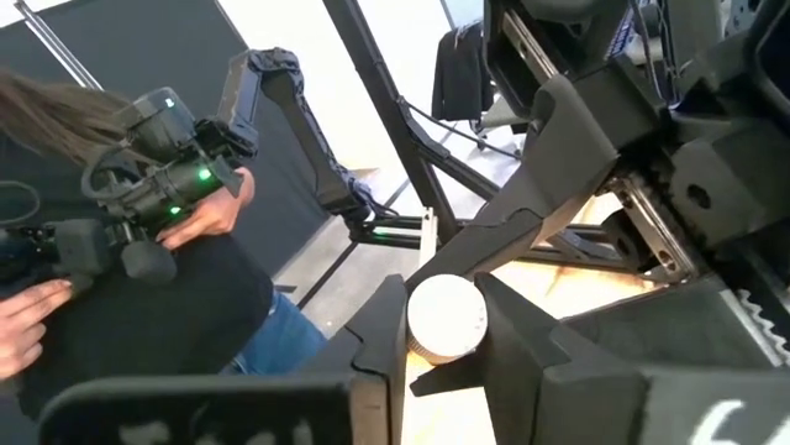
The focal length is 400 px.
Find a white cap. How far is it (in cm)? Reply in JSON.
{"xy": [446, 313], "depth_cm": 8.9}
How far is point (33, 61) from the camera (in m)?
1.720
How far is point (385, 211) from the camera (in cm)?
87.8
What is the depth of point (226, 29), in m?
2.369
